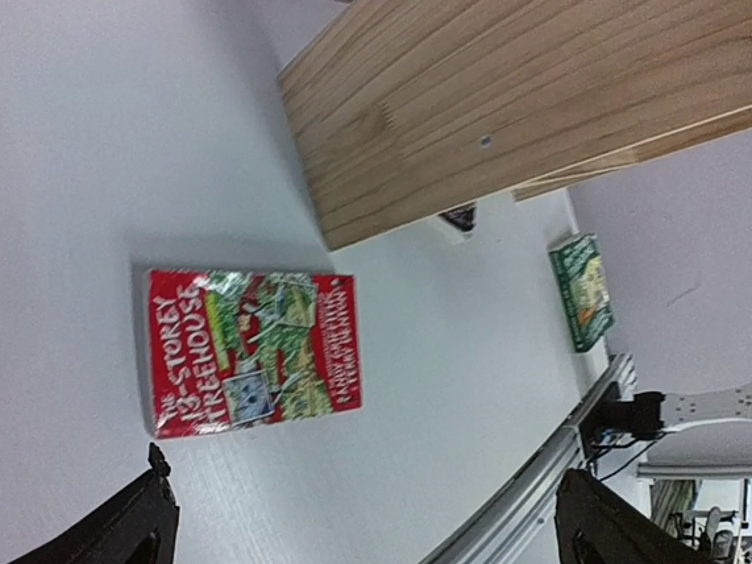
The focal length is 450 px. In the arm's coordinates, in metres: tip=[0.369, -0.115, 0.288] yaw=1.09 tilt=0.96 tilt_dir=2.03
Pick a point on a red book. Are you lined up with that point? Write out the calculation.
Red book: at (248, 349)
Going straight down, the gripper lands at: (134, 417)
Gap right in the image ~ 0.088 m
Gap up in the image ~ 0.062 m
Image right, in the arm's axes = (cos(yaw), sin(yaw)) = (cos(1.09), sin(1.09)) = (0.462, 0.887)
Image up, in the arm's axes = (-sin(yaw), cos(yaw)) = (-0.887, 0.462)
Move = gap right * image right + gap up * image up = 0.088 * (0.462, 0.887) + 0.062 * (-0.887, 0.462) = (-0.014, 0.107) m
Goal = tip + move = (0.369, -0.115) + (-0.014, 0.107) = (0.355, -0.008) m
Distance to move = sqrt((-0.014)**2 + 0.107**2) = 0.108 m
Lined up (within 0.02 m)? 0.108 >= 0.02, so no
